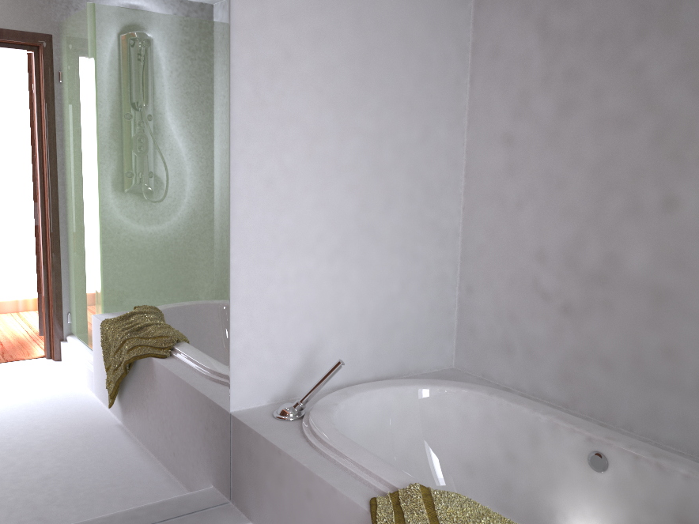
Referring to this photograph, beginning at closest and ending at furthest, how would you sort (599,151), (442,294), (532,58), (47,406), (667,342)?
(47,406), (667,342), (599,151), (532,58), (442,294)

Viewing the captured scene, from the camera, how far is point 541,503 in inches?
92.9

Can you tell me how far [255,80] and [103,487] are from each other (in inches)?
54.0

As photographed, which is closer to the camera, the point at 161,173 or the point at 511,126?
the point at 161,173

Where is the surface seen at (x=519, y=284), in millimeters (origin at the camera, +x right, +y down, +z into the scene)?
(651, 88, 2666)

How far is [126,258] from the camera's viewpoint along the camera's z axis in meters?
2.12

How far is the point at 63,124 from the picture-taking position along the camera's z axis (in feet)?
6.46

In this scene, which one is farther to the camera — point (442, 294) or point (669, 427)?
point (442, 294)

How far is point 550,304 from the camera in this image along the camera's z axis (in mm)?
2551

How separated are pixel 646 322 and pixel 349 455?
1049 millimetres

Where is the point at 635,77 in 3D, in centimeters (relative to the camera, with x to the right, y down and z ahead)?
(91, -59, 222)

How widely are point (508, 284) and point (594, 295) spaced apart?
15.4 inches

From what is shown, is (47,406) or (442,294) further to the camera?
(442,294)

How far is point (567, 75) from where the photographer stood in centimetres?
243

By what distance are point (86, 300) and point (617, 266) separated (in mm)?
1680

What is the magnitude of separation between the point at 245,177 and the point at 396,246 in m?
0.70

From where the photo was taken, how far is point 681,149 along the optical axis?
6.91ft

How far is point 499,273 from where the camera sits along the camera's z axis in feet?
9.03

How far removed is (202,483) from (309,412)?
0.44 m

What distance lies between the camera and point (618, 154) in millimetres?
2285

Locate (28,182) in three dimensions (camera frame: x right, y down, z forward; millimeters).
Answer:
(-877, -218, 1939)

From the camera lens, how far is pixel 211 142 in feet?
7.29

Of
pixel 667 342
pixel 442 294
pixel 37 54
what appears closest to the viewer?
pixel 37 54
